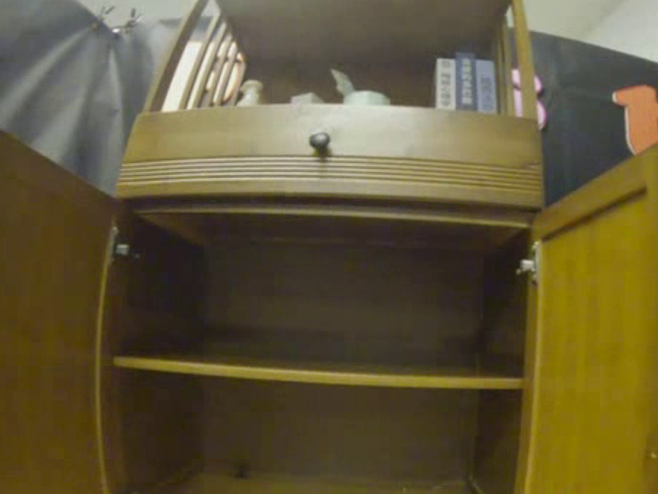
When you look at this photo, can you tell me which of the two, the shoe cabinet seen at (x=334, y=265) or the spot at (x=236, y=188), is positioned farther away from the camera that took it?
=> shoe cabinet seen at (x=334, y=265)
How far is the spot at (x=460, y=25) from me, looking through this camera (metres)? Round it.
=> 0.88
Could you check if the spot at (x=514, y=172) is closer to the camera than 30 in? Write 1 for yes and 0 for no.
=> 1
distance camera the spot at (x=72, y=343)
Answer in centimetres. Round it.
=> 47
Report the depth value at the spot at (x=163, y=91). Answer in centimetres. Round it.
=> 66
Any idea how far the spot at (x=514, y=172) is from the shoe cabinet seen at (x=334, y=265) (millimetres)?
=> 431
